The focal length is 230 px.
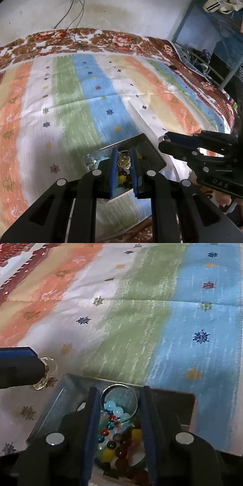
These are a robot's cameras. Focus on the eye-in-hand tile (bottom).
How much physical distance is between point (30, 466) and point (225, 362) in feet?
0.889

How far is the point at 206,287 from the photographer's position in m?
0.362

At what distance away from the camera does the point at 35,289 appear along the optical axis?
49.4 centimetres

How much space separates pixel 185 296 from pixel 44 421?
11.36 inches

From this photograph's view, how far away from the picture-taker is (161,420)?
0.097m

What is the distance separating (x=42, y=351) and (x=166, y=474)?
1.064ft

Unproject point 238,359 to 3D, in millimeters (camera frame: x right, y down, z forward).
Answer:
(152, -3, 275)

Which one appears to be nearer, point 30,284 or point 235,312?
point 235,312

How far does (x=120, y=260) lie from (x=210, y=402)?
0.372m

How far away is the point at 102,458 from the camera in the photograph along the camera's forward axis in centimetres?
22.7

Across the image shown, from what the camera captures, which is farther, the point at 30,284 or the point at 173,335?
the point at 30,284

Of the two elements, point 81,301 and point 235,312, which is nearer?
point 235,312

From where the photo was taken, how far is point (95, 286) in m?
0.436

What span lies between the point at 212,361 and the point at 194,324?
0.222 feet

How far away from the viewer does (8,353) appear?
0.455 feet

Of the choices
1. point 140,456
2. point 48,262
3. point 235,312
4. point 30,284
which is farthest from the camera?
point 48,262

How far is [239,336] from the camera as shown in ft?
0.960

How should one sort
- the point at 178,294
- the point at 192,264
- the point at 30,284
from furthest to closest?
1. the point at 30,284
2. the point at 192,264
3. the point at 178,294

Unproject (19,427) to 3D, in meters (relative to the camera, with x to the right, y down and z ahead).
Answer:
(-0.134, 0.087, 0.282)

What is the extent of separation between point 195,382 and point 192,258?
0.285m

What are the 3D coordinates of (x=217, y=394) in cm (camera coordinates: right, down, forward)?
(11.2, 3.7, 25.6)

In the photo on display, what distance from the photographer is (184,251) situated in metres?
0.448

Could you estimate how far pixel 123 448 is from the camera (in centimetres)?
22.9
